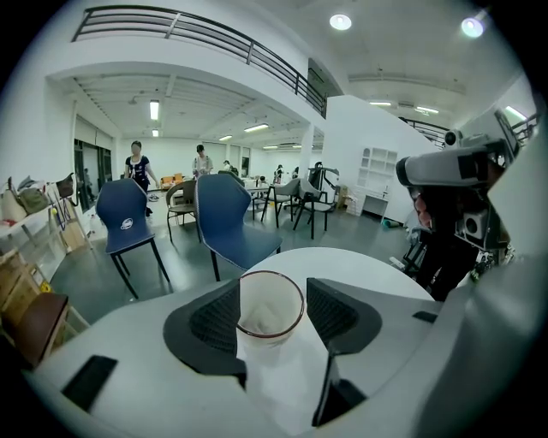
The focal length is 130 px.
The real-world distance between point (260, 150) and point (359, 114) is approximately 5.07 m.
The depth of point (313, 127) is 4.22 m.
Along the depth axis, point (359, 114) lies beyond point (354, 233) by 1.00 m.
